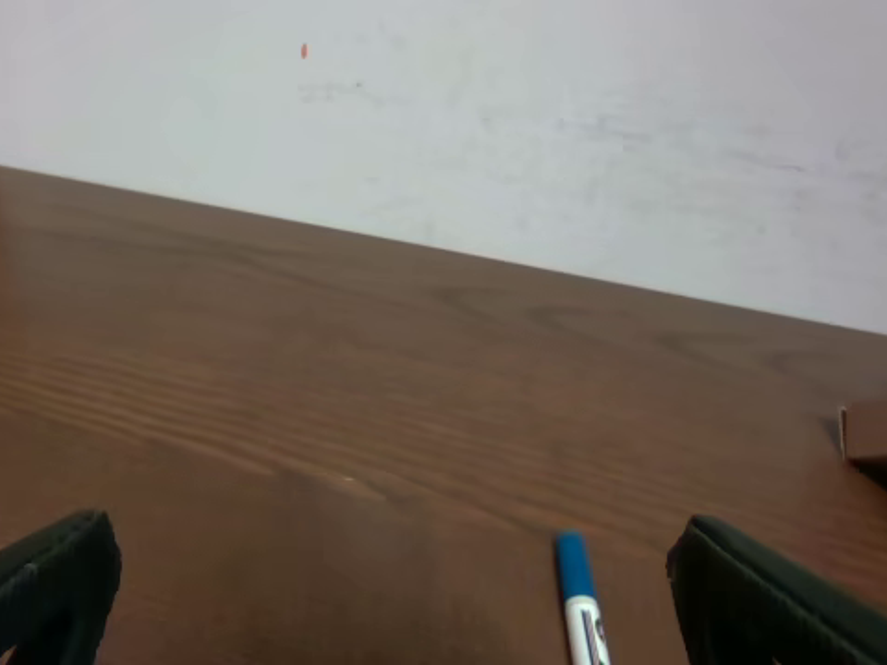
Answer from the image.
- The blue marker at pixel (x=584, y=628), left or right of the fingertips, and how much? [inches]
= right by 3.3
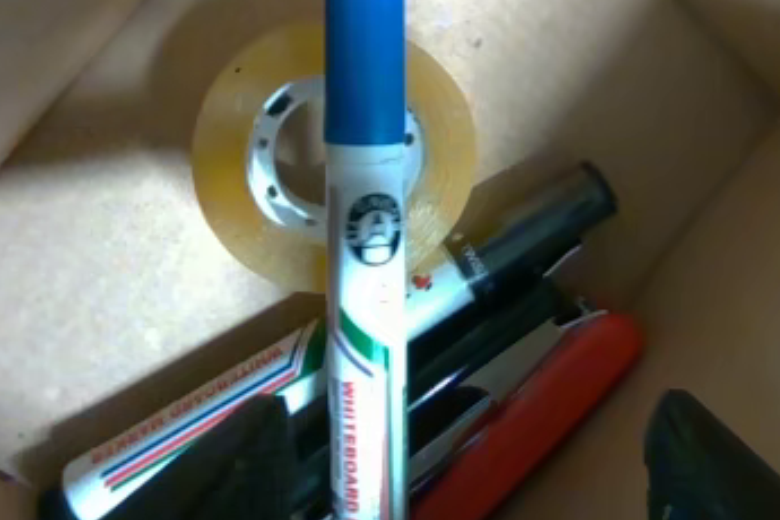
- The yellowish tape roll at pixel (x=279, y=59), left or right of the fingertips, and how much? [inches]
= left by 1.3
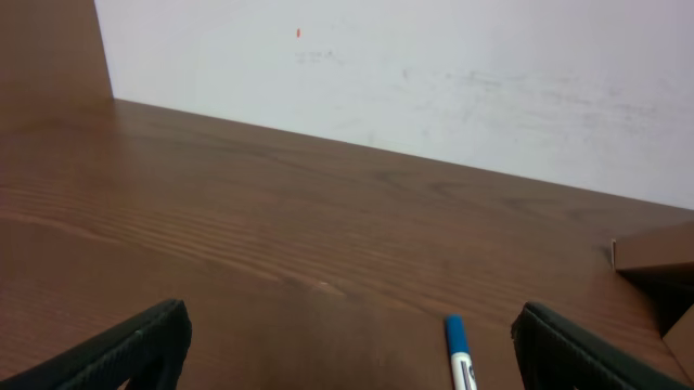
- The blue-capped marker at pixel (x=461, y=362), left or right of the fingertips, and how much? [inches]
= right by 3.3
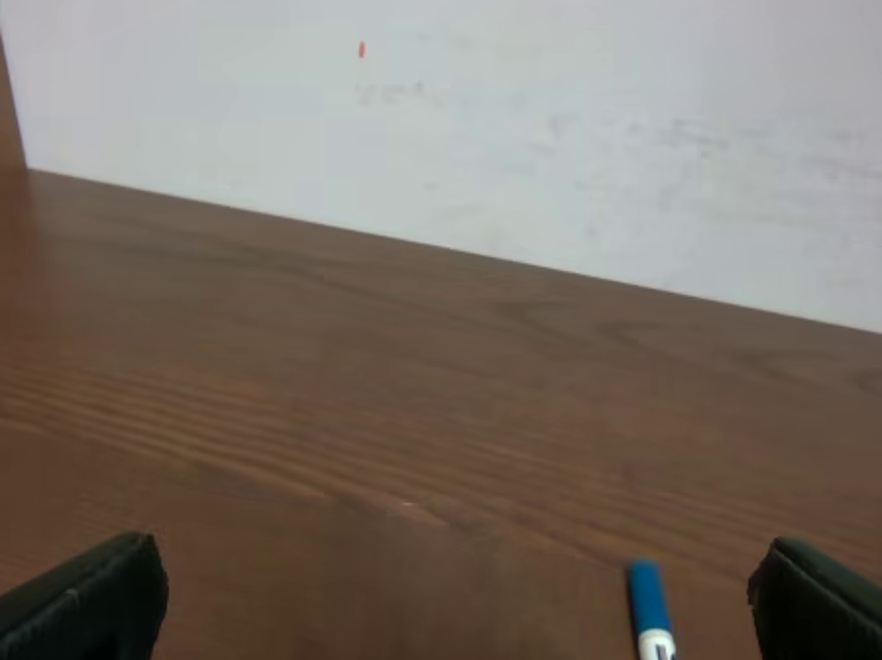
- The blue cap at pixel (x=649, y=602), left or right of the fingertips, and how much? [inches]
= right by 3.4
